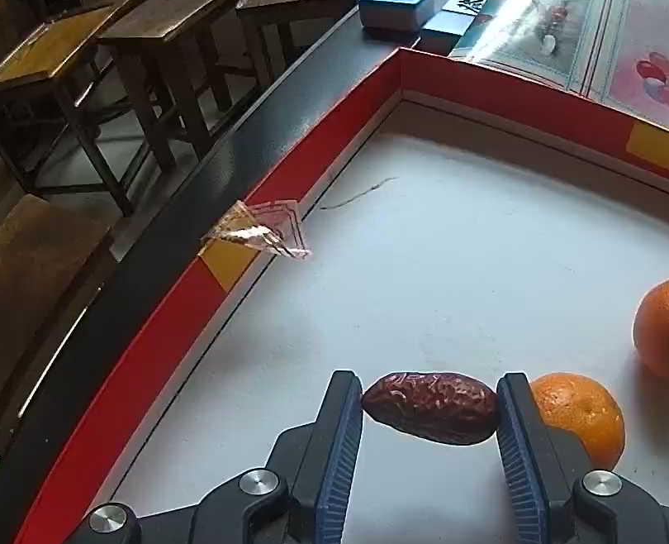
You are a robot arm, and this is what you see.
- deeper of the point at 134,3 and the point at 208,66: The point at 208,66
- the point at 481,179 camera distance: 201 mm
- the point at 332,67 z distance from camera: 281 mm
- straight-line distance the point at 481,179 to the point at 170,359: 139 mm
- lens-to-point at 170,359 distance: 158 mm
